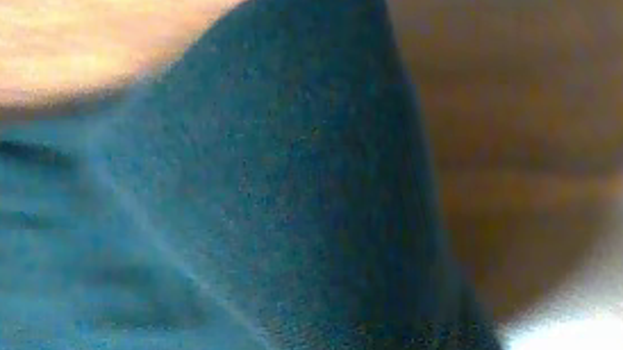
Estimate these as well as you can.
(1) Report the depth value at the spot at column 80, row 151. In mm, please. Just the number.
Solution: 285
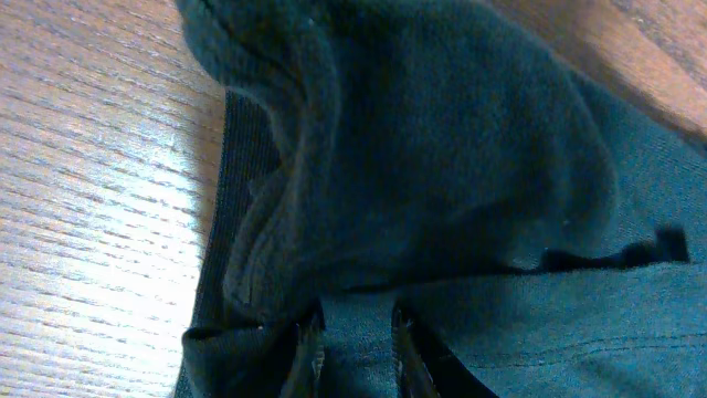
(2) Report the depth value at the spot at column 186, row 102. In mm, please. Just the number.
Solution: 77
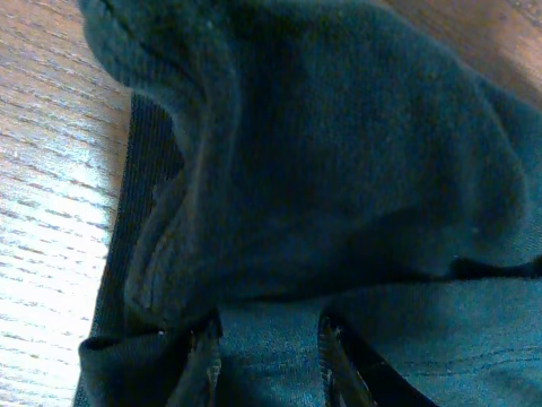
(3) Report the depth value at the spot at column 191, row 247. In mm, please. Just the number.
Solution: 87
